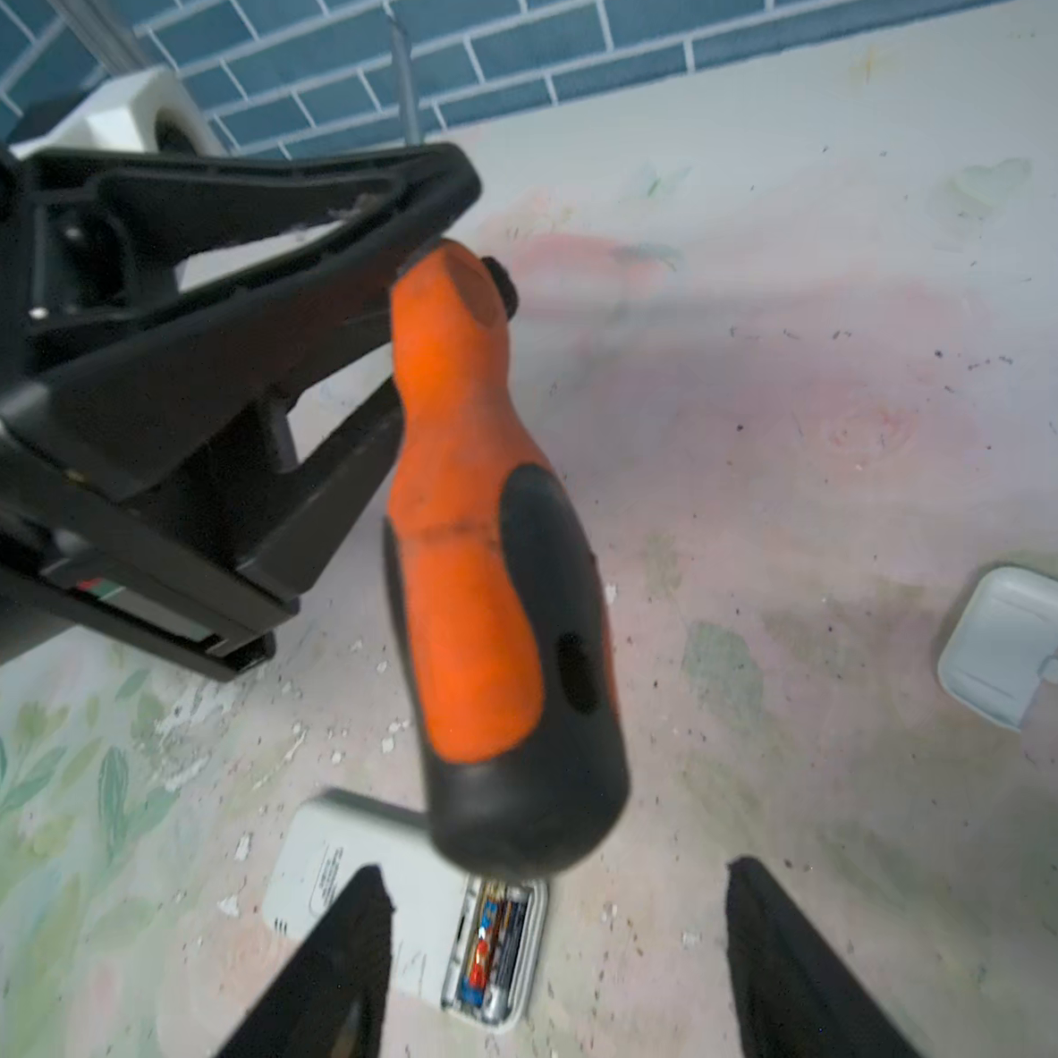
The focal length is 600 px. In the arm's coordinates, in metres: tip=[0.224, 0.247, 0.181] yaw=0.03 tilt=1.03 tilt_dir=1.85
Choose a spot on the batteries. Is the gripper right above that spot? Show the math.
Batteries: pixel (491, 943)
Where the gripper would land: (542, 893)
Error right in the image ~ -0.084 m
Error up in the image ~ -0.012 m
Image right, in the arm's axes = (cos(yaw), sin(yaw)) = (cos(0.03), sin(0.03)) = (1.000, 0.030)
Image up, in the arm's axes = (-sin(yaw), cos(yaw)) = (-0.030, 1.000)
Move = error right * image right + error up * image up = -0.084 * (1.000, 0.030) + (-0.012) * (-0.030, 1.000) = (-0.084, -0.015) m
New position = tip + move = (0.224, 0.247) + (-0.084, -0.015) = (0.140, 0.232) m
Distance to move = sqrt((-0.084)**2 + (-0.015)**2) = 0.085 m
Lined up (within 0.02 m)? 0.085 >= 0.02, so no
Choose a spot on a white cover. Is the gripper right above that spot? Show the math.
White cover: pixel (1010, 644)
Where the gripper would land: (542, 893)
Error right in the image ~ 0.121 m
Error up in the image ~ 0.079 m
Image right, in the arm's axes = (cos(yaw), sin(yaw)) = (cos(0.03), sin(0.03)) = (1.000, 0.030)
Image up, in the arm's axes = (-sin(yaw), cos(yaw)) = (-0.030, 1.000)
Move = error right * image right + error up * image up = 0.121 * (1.000, 0.030) + 0.079 * (-0.030, 1.000) = (0.119, 0.083) m
New position = tip + move = (0.224, 0.247) + (0.119, 0.083) = (0.343, 0.330) m
Distance to move = sqrt(0.119**2 + 0.083**2) = 0.145 m
Lined up (within 0.02 m)? 0.145 >= 0.02, so no
